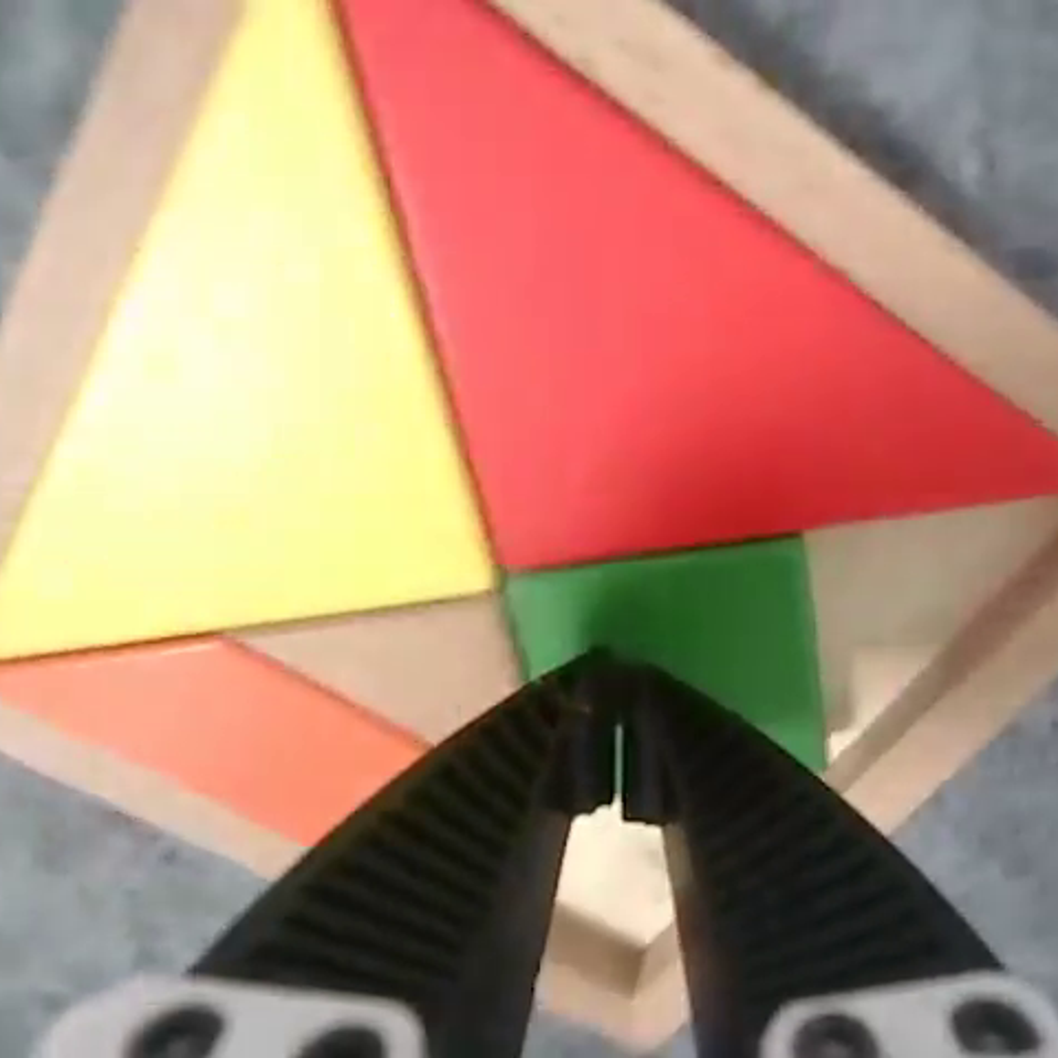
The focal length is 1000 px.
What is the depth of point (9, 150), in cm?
11.3
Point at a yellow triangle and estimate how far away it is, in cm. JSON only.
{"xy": [254, 395], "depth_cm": 11.2}
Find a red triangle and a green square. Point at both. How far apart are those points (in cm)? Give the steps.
Red triangle: pixel (651, 331), depth ≈ 10.8 cm
Green square: pixel (693, 631), depth ≈ 12.4 cm
Offset in the image plane ≈ 3.5 cm
Depth offset = 12.4 − 10.8 = 1.6 cm
Total distance = √(offset in the image plane² + depth offset²) = √(3.5² + 1.6²) = 3.8 cm
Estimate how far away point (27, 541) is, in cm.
12.1
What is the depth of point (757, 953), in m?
0.08
